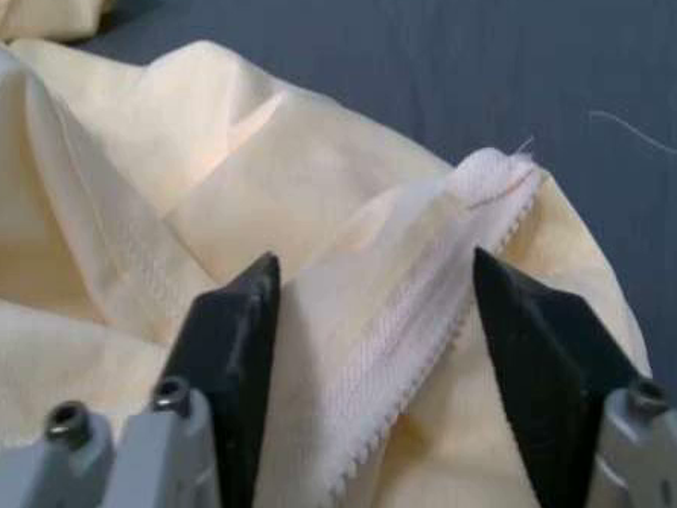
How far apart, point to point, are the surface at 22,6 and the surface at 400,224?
335mm
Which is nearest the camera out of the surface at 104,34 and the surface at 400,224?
The surface at 400,224
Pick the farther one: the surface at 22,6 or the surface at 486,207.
The surface at 22,6
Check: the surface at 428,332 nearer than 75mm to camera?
No
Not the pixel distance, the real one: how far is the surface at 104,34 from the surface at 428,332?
349mm
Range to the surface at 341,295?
144mm
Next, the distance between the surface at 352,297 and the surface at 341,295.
3mm
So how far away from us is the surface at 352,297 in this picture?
143mm
